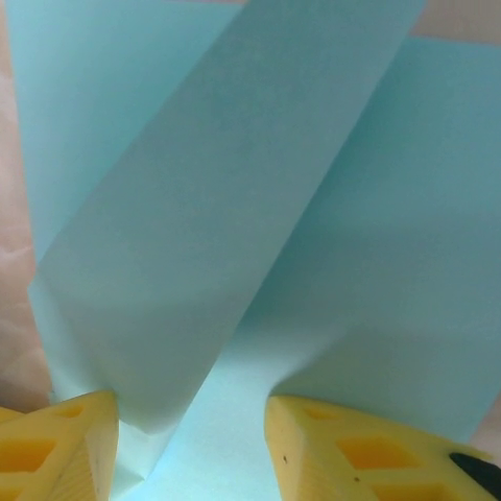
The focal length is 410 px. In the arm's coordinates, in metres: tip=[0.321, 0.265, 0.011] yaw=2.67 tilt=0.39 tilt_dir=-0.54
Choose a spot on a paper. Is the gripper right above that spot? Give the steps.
Paper: at (206, 208)
Spot straight below the gripper: (203, 398)
Error right in the image ≈ 0.001 m
Error up in the image ≈ 0.048 m
Image right, in the arm's axes = (cos(yaw), sin(yaw)) = (cos(2.67), sin(2.67)) = (-0.891, 0.454)
Image up, in the arm's axes = (-sin(yaw), cos(yaw)) = (-0.454, -0.891)
Move = error right · image right + error up · image up = 0.001 · (-0.891, 0.454) + 0.048 · (-0.454, -0.891) = (-0.023, -0.042) m
Target = tip + move = (0.321, 0.265) + (-0.023, -0.042) = (0.298, 0.223) m
Length of the move = √((-0.023)² + (-0.042)²) = 0.048 m
Lined up (within 0.02 m)? 0.048 ≥ 0.02, so no
